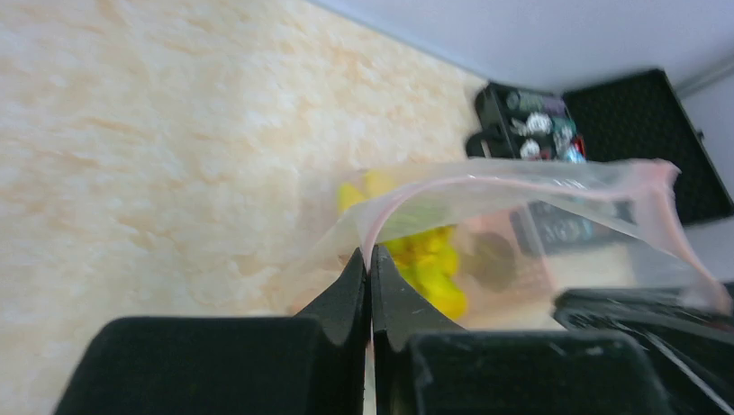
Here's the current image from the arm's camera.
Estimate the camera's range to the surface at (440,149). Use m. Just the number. 0.669
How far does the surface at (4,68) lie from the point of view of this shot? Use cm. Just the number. 41.1
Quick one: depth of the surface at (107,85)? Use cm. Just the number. 45.4
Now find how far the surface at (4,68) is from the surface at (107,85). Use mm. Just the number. 90
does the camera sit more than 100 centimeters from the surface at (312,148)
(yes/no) no
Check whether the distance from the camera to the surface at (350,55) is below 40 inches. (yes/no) yes
